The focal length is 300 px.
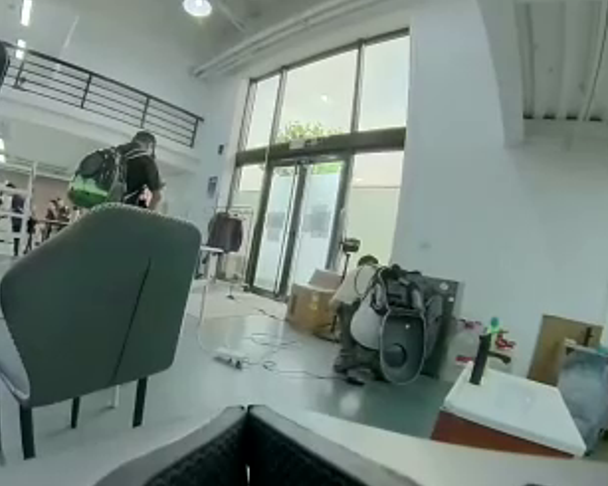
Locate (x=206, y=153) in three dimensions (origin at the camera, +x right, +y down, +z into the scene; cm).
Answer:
(-175.8, -169.6, 529.9)

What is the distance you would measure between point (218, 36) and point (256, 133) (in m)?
2.163

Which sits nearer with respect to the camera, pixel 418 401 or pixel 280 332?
pixel 418 401

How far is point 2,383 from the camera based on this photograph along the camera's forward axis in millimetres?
767

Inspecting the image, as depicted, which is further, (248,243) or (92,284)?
(248,243)

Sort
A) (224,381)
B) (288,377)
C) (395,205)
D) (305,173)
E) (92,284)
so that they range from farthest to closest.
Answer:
(305,173), (395,205), (288,377), (224,381), (92,284)

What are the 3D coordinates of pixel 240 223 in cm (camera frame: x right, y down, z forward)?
(-100.4, -32.7, 472.9)

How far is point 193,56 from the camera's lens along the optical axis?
16.596ft

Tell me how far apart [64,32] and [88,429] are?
5.500 m

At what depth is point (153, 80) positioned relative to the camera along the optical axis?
14.976 ft

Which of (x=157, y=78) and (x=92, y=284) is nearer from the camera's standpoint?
(x=92, y=284)

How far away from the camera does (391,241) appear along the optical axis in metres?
3.812

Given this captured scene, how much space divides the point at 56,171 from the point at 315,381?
5.141 metres

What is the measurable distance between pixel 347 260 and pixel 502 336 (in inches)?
69.35

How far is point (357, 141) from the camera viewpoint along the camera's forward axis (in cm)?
416.8

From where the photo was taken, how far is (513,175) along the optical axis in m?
2.942

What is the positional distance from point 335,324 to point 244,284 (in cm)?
209.5

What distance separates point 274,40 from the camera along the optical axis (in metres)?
4.492

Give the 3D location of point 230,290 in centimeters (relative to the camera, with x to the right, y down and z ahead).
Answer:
(-109.7, 72.1, 439.7)

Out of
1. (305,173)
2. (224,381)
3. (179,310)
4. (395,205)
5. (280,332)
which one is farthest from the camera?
(305,173)

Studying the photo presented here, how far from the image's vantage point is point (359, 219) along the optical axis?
4.070 metres

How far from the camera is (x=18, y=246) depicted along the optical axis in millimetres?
3288

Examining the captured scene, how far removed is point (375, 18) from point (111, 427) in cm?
530.9
